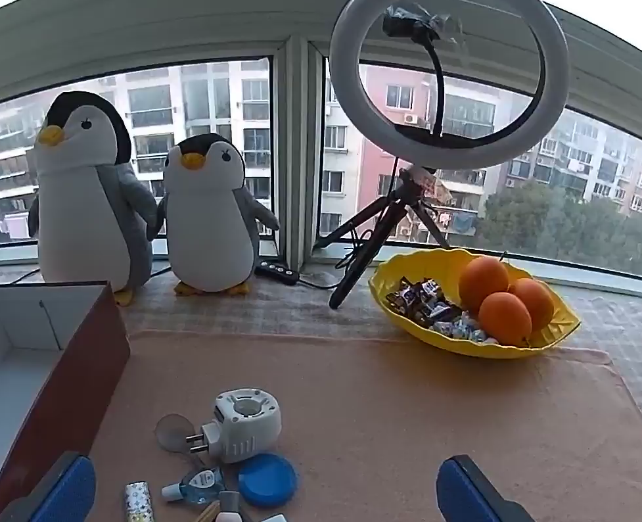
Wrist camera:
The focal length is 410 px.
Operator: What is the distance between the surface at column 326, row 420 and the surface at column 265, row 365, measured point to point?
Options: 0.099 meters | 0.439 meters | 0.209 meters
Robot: 0.099 meters
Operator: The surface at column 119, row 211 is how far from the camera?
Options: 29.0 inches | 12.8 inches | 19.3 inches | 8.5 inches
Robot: 19.3 inches
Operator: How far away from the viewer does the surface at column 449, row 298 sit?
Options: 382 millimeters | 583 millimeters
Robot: 583 millimeters
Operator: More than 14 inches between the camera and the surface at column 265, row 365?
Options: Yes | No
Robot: Yes
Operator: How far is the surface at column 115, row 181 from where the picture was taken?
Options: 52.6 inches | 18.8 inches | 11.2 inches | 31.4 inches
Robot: 18.8 inches
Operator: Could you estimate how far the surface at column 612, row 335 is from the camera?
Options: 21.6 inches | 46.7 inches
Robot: 21.6 inches
